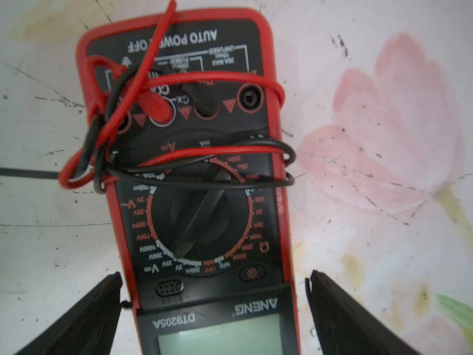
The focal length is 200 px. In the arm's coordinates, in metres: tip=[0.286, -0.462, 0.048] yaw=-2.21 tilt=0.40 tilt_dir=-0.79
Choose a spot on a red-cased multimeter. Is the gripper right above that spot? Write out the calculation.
Red-cased multimeter: pixel (211, 282)
Where the gripper would land: (216, 283)
Gap right in the picture ≈ -0.002 m
Gap up in the picture ≈ 0.001 m
Picture right, in the arm's axes = (cos(yaw), sin(yaw)) = (cos(-2.21), sin(-2.21)) = (-0.597, -0.803)
Picture up, in the arm's axes = (-sin(yaw), cos(yaw)) = (0.803, -0.597)
Move = gap right * picture right + gap up * picture up = -0.002 * (-0.597, -0.803) + 0.001 * (0.803, -0.597) = (0.002, 0.001) m
Goal = tip + move = (0.286, -0.462) + (0.002, 0.001) = (0.288, -0.461) m
Length of the move = sqrt(0.002^2 + 0.001^2) = 0.002 m
Lined up (within 0.02 m)? 0.002 < 0.02, so yes
